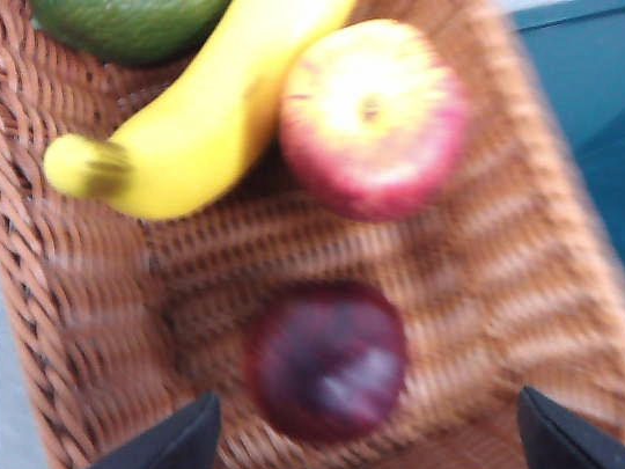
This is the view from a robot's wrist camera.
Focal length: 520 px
With respect to the gripper tips, the lateral displacement of the banana located at (201,129) is 6.1 cm to the left.
Aligning the TCP with the plum located at (329,363) requires a shift to the left.
The lateral shift required before the jaws line up with the green fruit located at (132,23) is 9.3 cm to the left.
Aligning the TCP with the basket located at (513,291) requires a shift to the right.
The camera's distance to the banana located at (201,129) comes out to 18.6 cm.
The distance from the fingertips to the red apple located at (373,116) is 10.4 cm.
Along the tool axis, the basket located at (513,291) sits beyond the tool tip by 10.0 cm.
